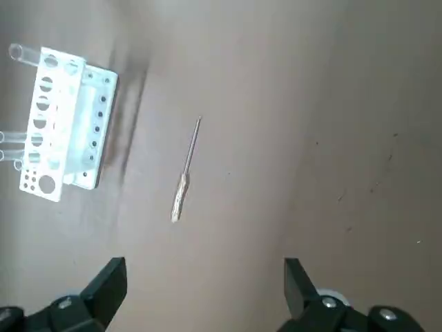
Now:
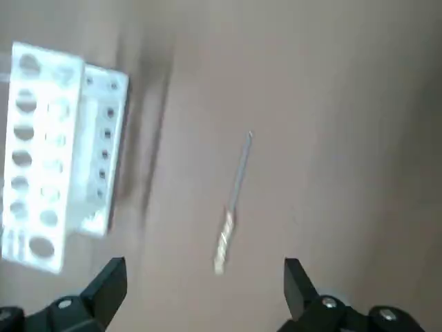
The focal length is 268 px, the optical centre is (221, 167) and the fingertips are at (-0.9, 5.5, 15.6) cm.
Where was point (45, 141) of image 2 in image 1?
[56, 111]
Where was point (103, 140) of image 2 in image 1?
[96, 119]
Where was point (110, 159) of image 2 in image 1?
[100, 133]
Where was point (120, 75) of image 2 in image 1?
[112, 73]
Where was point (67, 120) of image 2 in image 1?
[71, 98]
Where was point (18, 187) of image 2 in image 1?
[35, 142]
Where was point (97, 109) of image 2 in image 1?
[94, 96]
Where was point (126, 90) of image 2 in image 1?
[115, 84]
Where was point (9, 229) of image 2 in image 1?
[26, 170]
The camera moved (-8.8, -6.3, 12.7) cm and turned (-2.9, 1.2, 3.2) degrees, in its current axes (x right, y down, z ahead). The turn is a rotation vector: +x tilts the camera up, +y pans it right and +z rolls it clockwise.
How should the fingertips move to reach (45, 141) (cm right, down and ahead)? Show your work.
In image 1: (56, 111)
Lens distortion: small
Corrected for the turn = (56, 111) rotated by (2.9, -1.2, -3.2) degrees = (43, 106)
Disparity in y = 106 − 141 = -35 px
Pixels from centre = 106 − 167 = -61 px
Depth = (focal length × move down − pixels from centre × move ahead) ÷ disparity = (268 × (-6.3) − (-61) × 12.7) ÷ (-35) = (-1688.4 − (-774.7)) ÷ (-35) = -913.7 ÷ (-35) = 26.1 cm
Right of the camera ≈ -17.4 cm
Down from the camera ≈ -2.5 cm
Offset = (right, down, depth) − fingertips = (-17.4, -2.5, 26.1) − (-0.9, 5.5, 15.6) = (-16.5, -8.0, 10.5) cm
Between the fingers? no
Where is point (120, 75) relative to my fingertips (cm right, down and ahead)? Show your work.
In image 1: (112, 73)
Lens distortion: small, but the point shifts too little to triangulate reliably
Depth ≈ 31.5 cm
Right of the camera = (x − centre x) × depth ÷ focal length = (120 − 221) × 31.5 ÷ 268 = -11.9 cm
Down from the camera = (y − centre y) × depth ÷ focal length = (75 − 167) × 31.5 ÷ 268 = -10.8 cm
Offset = (right, down, depth) − fingertips = (-11.9, -10.8, 31.5) − (-0.9, 5.5, 15.6) = (-11.0, -16.3, 15.9) cm
Between the fingers? no
